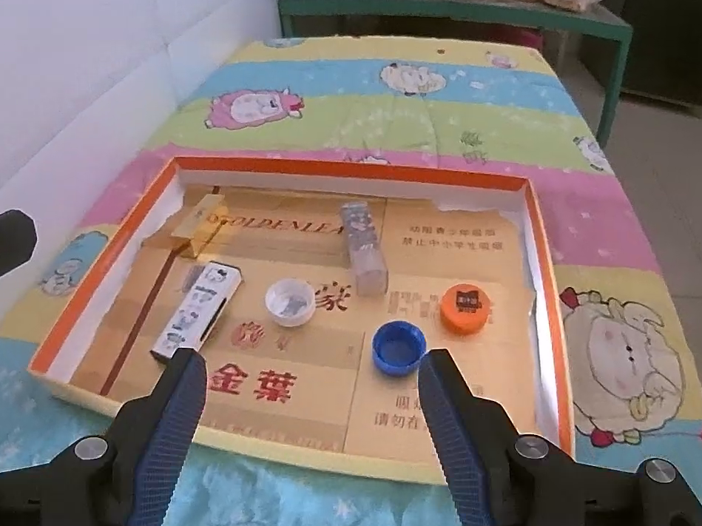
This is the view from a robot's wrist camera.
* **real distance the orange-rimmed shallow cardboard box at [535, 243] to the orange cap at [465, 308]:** 7.9 cm.
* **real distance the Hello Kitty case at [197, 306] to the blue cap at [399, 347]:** 12.7 cm.
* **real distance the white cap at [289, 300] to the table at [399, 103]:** 31.3 cm.
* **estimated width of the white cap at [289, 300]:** 3.2 cm.
